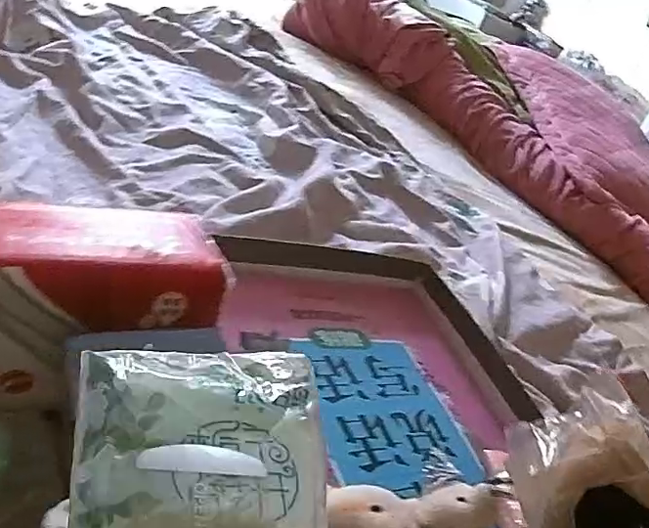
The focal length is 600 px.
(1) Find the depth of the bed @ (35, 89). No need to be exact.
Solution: 0.53 meters
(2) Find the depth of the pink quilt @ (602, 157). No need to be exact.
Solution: 0.98 meters
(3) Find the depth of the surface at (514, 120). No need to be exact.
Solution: 1.07 meters
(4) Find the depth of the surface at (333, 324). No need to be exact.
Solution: 0.41 meters
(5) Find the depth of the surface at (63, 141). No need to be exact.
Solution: 0.49 meters
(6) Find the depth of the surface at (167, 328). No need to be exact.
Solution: 0.27 meters
